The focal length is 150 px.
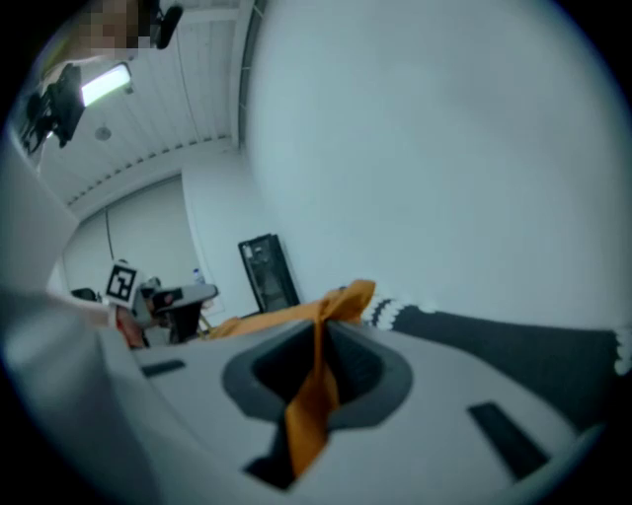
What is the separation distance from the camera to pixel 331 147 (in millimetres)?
430

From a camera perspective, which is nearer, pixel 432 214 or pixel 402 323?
pixel 432 214

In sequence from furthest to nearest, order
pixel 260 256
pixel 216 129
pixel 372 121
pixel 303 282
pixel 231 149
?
pixel 231 149, pixel 216 129, pixel 260 256, pixel 303 282, pixel 372 121

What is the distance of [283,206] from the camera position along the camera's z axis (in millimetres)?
1059

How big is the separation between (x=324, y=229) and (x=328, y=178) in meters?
0.215

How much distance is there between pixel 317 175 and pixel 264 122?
92.2 cm

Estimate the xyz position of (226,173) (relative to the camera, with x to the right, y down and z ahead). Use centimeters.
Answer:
(-146.6, -114.5, 197.1)

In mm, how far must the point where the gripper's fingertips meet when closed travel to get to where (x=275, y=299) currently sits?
1447

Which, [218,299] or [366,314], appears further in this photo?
[218,299]

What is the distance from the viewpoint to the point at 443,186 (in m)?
0.207

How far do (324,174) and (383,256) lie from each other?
35.5 centimetres

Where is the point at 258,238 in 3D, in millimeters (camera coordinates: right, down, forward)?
(-574, -73, 1316)

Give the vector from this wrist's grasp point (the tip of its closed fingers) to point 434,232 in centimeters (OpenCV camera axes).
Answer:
(22.9, -8.0, 14.0)

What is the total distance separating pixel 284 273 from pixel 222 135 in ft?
8.032

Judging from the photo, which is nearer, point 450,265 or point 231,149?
point 450,265

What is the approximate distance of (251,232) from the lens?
2.086 metres

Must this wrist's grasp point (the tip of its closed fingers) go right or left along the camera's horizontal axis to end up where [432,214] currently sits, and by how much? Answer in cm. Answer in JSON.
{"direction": "right", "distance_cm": 22.1}

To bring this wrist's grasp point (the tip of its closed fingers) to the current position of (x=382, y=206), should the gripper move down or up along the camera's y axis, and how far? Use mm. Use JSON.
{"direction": "up", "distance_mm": 150}

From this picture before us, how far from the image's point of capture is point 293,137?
2.042ft

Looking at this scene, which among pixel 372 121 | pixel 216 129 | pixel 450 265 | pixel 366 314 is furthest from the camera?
pixel 216 129

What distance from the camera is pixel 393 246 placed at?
0.347 meters

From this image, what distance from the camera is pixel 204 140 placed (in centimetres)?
173.5

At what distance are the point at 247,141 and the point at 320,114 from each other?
2.001 m

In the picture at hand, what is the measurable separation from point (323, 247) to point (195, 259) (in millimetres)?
2237

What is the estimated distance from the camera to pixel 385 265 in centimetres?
38.6

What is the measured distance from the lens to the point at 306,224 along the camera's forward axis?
783 millimetres

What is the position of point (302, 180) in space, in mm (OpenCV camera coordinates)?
(-84, -317, 675)
